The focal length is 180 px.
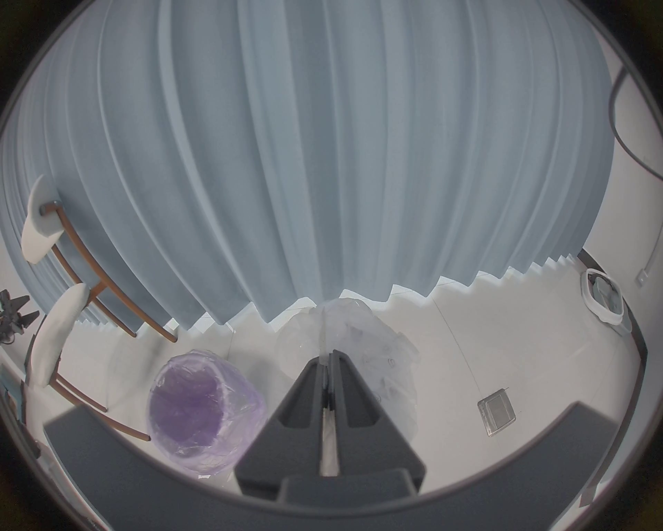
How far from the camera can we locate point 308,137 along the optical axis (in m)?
0.281

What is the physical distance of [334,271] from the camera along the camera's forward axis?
22.11 inches

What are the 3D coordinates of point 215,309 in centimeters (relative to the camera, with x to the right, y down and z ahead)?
(-41.3, 15.4, 55.7)

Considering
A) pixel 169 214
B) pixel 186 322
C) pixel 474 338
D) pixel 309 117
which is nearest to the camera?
pixel 309 117

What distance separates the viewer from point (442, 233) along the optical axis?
1.529ft

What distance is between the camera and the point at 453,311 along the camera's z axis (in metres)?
0.589

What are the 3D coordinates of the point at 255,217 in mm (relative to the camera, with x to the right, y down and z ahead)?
(-192, -123, 421)

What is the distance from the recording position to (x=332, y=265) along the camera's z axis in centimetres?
53.3

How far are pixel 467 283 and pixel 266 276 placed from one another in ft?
2.581

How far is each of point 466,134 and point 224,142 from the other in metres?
0.528

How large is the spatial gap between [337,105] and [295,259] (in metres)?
0.425

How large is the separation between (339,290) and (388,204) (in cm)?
36.4

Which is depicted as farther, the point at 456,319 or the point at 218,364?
the point at 456,319

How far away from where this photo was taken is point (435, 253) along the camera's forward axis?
1.693 feet

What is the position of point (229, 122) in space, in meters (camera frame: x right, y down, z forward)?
(-0.207, -0.291, 0.269)

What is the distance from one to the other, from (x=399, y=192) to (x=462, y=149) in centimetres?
19.7

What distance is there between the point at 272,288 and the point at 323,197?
1.090ft

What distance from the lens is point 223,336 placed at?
1.999ft

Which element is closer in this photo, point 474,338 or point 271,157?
point 271,157

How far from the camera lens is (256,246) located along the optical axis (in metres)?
0.454

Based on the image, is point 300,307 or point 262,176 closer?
point 262,176

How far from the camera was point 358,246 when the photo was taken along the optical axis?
53.3cm

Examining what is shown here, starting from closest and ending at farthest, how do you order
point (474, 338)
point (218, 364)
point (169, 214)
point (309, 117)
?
point (309, 117), point (218, 364), point (169, 214), point (474, 338)
